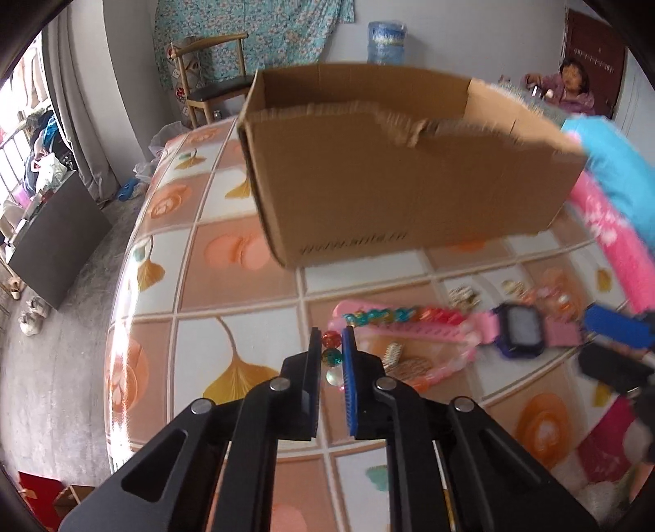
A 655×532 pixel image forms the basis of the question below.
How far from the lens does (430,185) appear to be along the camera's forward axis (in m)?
0.140

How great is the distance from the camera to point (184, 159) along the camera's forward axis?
31.1 centimetres

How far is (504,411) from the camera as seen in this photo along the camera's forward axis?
118 millimetres

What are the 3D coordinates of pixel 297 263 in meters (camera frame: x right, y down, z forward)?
(-0.022, -0.009, 0.181)

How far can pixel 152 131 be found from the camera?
1088 mm

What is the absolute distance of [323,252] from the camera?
17.6 cm

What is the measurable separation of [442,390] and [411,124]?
15.1cm

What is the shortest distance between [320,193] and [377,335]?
94mm

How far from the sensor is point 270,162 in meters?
0.111

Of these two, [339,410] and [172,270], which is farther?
[172,270]

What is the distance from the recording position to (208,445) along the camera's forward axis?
5.7 cm

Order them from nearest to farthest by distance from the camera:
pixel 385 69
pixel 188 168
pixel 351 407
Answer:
1. pixel 351 407
2. pixel 385 69
3. pixel 188 168

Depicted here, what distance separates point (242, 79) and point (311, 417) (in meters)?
1.493

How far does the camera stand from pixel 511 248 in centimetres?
19.7

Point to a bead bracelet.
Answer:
(332, 354)

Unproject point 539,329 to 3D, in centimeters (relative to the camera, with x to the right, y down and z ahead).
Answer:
(15.5, 4.0, 13.2)

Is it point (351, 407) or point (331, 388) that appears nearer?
point (351, 407)

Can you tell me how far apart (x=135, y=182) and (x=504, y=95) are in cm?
169.5
